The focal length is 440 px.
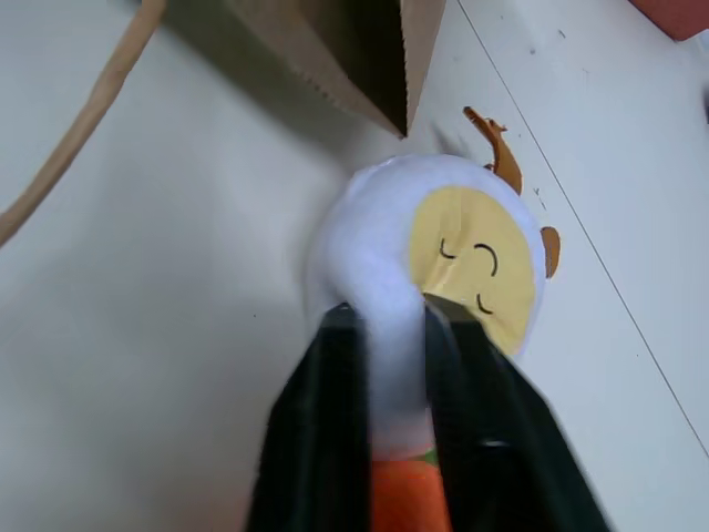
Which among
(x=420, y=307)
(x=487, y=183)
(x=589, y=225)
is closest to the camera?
(x=420, y=307)

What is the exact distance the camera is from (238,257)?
0.123 metres

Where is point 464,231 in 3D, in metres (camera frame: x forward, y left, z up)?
(0.118, -0.031, 0.009)

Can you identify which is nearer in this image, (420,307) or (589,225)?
(420,307)

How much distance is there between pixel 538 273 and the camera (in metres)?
0.136

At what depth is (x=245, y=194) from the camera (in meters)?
0.129

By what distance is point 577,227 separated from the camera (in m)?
0.216

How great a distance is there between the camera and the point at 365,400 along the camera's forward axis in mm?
70

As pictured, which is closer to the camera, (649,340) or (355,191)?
(355,191)

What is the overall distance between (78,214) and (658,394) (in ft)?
0.854

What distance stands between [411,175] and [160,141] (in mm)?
69

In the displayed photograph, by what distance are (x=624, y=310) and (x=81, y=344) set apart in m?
0.235

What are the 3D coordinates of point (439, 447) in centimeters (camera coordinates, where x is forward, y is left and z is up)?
(7.2, -1.5, -3.0)

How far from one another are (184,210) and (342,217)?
0.144ft

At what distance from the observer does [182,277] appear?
0.113 m

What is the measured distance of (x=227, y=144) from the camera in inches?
5.07

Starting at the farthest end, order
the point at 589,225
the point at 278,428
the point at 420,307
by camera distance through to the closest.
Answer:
1. the point at 589,225
2. the point at 420,307
3. the point at 278,428

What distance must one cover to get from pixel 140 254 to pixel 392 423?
7.3 cm

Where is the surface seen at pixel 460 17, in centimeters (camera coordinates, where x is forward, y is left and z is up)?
(20.7, -5.3, 11.9)

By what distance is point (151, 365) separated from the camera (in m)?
0.105

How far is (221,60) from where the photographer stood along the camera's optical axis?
0.435ft
